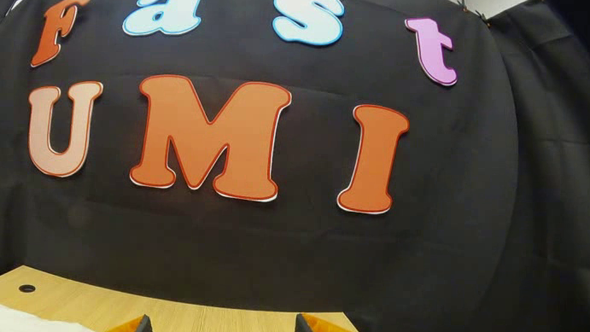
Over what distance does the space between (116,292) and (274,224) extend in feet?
1.647

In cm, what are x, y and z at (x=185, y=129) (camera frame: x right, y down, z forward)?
(-23.3, -9.6, 55.7)

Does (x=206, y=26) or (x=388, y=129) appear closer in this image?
(x=206, y=26)

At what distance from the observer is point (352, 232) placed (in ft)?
2.262

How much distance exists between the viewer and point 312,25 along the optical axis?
1.964 feet

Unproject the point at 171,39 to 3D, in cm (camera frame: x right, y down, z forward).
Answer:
(-26.0, -35.0, 53.2)

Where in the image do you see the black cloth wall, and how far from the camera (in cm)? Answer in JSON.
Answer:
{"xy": [227, 247], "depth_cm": 61.8}

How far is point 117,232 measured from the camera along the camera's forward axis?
54.6cm

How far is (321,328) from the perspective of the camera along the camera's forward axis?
11.7cm

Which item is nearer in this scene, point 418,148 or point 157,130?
point 157,130

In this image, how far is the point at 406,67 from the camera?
662 millimetres

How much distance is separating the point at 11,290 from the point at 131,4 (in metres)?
0.920

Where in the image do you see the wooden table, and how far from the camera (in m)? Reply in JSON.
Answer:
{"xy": [201, 328], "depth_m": 0.520}

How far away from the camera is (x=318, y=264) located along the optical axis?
26.95 inches

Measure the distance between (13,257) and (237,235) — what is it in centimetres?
71.3

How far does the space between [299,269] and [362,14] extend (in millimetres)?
797

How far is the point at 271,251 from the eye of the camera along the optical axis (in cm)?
64.8

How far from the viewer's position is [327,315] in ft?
2.371
